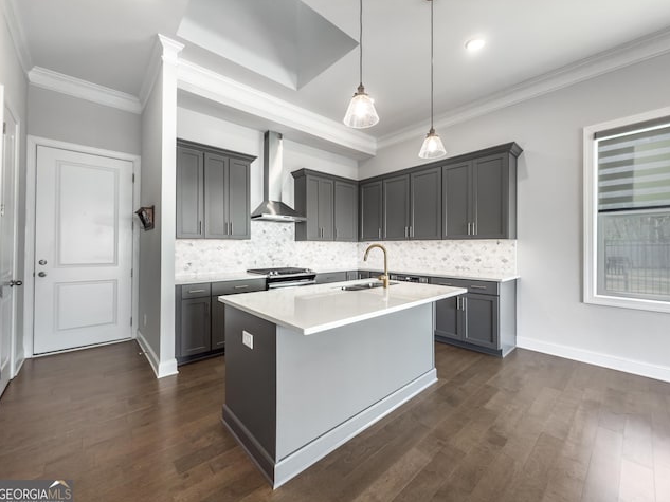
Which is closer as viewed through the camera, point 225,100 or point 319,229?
point 225,100

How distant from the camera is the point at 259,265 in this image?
14.3ft

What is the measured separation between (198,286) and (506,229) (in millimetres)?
3593

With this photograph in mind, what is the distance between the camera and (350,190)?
5244 millimetres

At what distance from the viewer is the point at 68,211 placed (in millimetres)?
3386

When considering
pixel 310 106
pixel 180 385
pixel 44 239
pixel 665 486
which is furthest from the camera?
pixel 310 106

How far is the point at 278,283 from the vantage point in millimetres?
3711

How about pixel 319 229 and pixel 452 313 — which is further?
pixel 319 229

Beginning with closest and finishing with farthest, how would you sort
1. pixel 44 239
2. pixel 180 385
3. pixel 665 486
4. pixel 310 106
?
1. pixel 665 486
2. pixel 180 385
3. pixel 44 239
4. pixel 310 106

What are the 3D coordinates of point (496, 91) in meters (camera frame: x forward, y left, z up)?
(3.69, -2.05, 2.02)

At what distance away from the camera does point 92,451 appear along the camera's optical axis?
1749 mm

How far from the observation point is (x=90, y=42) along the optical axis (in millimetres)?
2760

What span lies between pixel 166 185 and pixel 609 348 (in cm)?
475

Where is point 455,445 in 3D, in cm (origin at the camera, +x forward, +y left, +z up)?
(184, -76, -123)

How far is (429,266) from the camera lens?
15.1ft

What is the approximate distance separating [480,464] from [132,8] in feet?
13.5

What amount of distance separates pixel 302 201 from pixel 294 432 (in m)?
3.57

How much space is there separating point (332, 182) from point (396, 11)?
2.70 m

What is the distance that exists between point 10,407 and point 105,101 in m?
3.32

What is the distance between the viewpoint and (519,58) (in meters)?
3.05

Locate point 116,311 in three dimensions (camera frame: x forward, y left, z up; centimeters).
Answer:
(366, 274, -76)

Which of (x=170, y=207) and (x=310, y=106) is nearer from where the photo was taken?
(x=170, y=207)

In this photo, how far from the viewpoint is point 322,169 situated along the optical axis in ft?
17.1
